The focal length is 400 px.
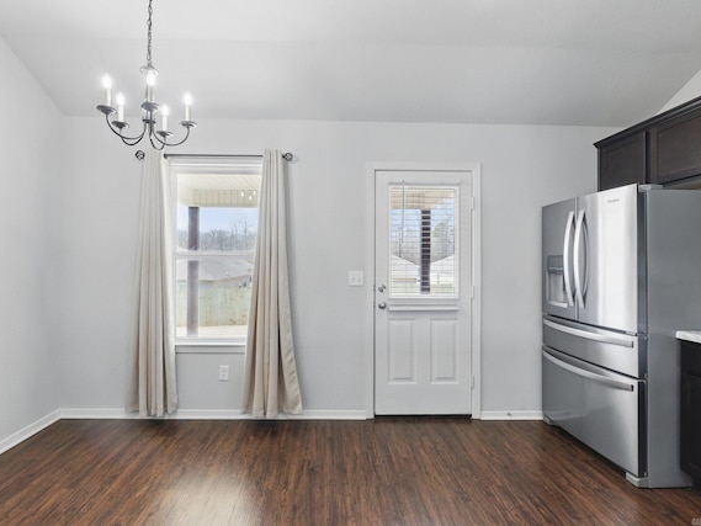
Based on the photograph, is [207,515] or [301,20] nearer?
[207,515]

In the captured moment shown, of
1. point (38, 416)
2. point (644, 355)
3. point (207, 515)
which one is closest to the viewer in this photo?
point (207, 515)

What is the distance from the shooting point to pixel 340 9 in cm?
243

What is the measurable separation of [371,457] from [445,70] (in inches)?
108

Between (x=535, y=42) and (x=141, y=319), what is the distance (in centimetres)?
349

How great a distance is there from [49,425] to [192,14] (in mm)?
3200

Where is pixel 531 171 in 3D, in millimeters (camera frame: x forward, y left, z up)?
(3421, -1512, 764)

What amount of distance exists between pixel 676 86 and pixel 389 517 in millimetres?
3555

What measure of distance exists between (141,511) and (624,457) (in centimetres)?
273

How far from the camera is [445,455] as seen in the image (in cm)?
271

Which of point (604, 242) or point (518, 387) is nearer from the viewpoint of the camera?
point (604, 242)

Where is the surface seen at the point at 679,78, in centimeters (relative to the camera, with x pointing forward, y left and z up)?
(299, -237, 134)

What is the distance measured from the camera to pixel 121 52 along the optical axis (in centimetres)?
273

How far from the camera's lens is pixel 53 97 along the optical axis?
3052 millimetres

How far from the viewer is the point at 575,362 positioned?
2.85 meters

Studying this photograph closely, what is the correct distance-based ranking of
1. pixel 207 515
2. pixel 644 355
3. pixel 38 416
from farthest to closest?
1. pixel 38 416
2. pixel 644 355
3. pixel 207 515

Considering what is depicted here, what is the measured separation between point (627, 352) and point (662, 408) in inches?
13.7

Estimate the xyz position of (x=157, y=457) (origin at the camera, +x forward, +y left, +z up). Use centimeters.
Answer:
(260, 128, -128)

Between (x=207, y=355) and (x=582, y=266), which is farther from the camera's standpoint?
(x=207, y=355)

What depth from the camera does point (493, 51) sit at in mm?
2821

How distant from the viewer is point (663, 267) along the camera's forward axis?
238 centimetres

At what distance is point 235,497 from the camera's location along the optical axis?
217cm

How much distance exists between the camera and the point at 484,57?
286cm
